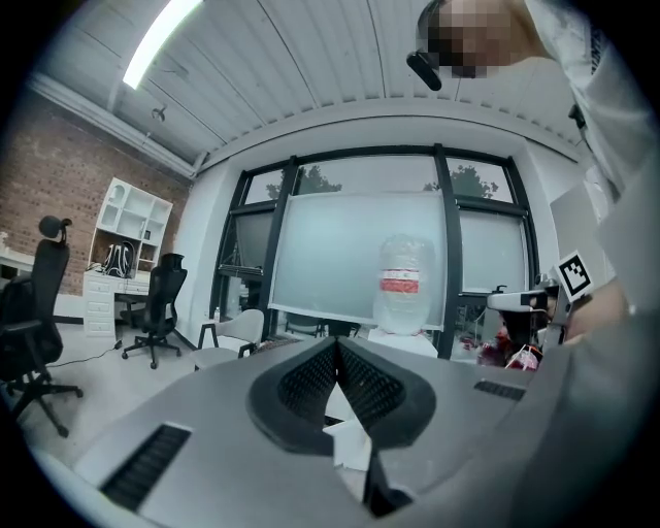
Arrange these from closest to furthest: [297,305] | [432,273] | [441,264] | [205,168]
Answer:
[432,273] < [441,264] < [297,305] < [205,168]

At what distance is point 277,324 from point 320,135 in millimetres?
2171

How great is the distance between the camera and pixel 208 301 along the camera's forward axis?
66.37 inches

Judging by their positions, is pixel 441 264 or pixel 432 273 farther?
pixel 441 264

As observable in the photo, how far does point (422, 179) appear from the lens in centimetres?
131.7

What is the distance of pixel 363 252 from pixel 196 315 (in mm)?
2133

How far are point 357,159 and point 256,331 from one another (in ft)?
6.567

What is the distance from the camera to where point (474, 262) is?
1036 millimetres

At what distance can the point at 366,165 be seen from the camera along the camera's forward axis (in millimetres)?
1524

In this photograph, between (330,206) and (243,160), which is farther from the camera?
(243,160)

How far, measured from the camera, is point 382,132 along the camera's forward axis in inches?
50.38

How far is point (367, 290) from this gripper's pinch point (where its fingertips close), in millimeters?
1250

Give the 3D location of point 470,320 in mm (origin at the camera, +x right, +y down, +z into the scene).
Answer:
(1383, 590, 1187)

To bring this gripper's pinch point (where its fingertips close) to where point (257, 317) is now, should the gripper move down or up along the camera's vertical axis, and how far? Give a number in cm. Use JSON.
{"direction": "down", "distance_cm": 41.2}

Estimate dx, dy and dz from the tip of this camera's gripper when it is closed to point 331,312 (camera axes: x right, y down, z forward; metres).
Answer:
(-0.019, 0.419, 1.260)

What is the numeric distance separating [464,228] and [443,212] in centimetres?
23.1

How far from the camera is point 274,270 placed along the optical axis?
62.52 inches

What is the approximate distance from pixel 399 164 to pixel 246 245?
205.6cm

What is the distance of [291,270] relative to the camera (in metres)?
1.558

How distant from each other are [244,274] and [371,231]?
4.853 ft

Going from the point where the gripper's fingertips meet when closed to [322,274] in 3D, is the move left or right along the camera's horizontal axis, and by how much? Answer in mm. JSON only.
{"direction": "left", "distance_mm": 108}

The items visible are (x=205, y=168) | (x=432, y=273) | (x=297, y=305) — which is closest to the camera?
(x=432, y=273)

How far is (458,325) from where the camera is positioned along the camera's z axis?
3.973 ft

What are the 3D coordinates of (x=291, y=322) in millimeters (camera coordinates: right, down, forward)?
(-451, 663, 1587)

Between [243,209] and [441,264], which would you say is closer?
[441,264]

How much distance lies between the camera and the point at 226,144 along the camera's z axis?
1.729 meters

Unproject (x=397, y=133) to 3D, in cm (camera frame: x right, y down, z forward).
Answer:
(66.6, -132.0, 125.0)
